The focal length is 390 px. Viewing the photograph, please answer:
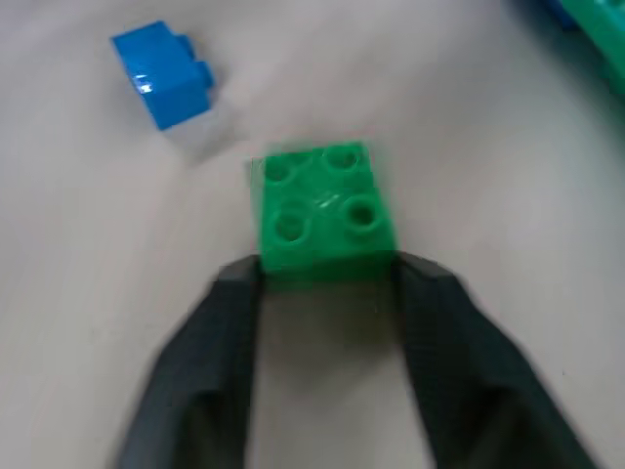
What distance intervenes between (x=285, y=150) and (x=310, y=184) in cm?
3.9

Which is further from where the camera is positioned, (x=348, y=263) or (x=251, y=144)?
(x=251, y=144)

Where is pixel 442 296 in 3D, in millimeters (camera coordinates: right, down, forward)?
(25, 12, 71)

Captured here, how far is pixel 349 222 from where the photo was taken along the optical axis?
0.09 meters

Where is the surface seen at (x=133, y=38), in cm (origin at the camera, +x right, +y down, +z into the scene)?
(-5.7, -6.4, 12.6)

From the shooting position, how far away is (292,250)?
0.09 metres

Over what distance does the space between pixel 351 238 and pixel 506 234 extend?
54mm

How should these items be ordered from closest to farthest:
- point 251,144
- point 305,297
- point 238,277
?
point 238,277 < point 305,297 < point 251,144

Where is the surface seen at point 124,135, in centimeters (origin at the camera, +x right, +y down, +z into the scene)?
(-6.5, -3.5, 13.7)

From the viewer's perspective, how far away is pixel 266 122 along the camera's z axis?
0.442ft

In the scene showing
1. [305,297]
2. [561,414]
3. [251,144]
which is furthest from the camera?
[251,144]

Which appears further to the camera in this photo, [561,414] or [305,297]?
[305,297]

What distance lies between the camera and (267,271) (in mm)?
86

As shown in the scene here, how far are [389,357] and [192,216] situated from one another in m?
0.07

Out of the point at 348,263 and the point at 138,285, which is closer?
the point at 348,263

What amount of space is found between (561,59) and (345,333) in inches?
5.18

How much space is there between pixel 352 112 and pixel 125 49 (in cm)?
7.8

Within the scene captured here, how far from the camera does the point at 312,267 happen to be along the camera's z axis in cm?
8.7

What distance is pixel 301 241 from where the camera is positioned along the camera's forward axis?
86 mm

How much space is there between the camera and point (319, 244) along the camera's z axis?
0.09m

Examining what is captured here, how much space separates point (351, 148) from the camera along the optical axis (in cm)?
9.6

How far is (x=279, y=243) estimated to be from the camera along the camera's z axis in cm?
8.6

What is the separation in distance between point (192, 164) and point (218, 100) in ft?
0.09
